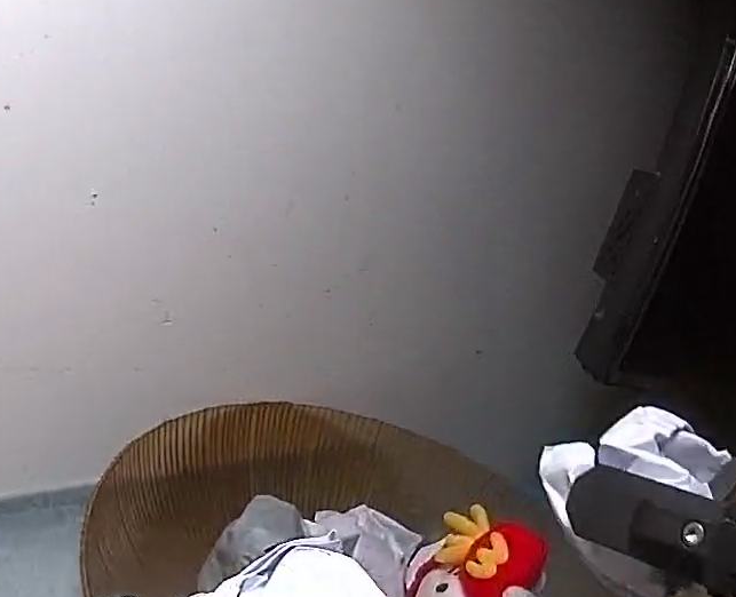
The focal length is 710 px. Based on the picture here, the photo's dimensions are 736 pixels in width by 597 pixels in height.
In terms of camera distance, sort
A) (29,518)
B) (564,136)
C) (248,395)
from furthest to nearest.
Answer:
(564,136) > (248,395) > (29,518)

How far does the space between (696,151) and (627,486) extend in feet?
0.702

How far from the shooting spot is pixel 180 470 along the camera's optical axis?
32.0 cm

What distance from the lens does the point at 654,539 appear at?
0.146 m

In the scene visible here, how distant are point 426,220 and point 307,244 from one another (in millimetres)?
75

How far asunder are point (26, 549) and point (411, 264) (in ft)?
0.805

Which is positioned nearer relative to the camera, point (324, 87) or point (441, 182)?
point (324, 87)

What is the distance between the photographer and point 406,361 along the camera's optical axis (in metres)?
0.417

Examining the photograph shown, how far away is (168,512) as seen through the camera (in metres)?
0.310

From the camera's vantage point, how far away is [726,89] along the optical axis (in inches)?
11.89

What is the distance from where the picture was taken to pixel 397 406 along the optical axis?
16.97 inches

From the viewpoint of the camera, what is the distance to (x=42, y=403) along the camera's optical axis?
28.0cm

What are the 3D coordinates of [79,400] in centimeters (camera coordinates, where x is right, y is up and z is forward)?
(-12.7, -4.3, 29.1)

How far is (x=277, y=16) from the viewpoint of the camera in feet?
0.905

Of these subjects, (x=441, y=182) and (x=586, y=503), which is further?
(x=441, y=182)

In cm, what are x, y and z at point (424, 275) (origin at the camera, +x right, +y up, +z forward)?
(3.1, 1.4, 39.4)

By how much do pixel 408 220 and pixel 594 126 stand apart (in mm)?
161
